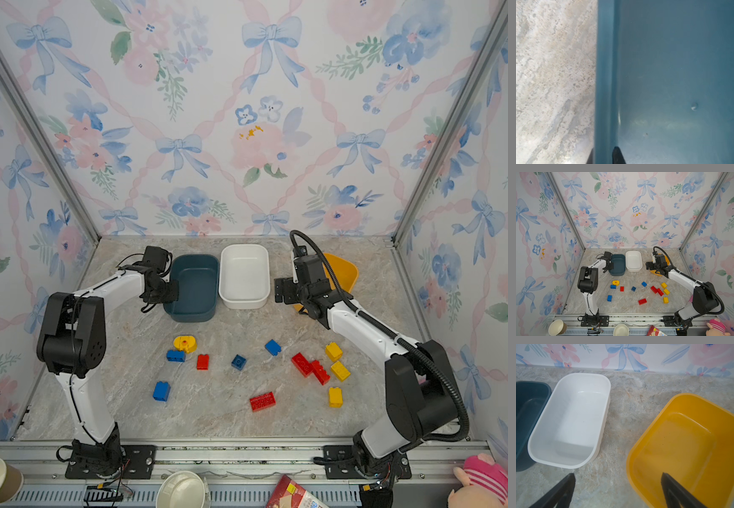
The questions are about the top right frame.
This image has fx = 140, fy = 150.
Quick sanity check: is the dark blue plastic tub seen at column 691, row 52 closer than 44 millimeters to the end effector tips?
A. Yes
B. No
B
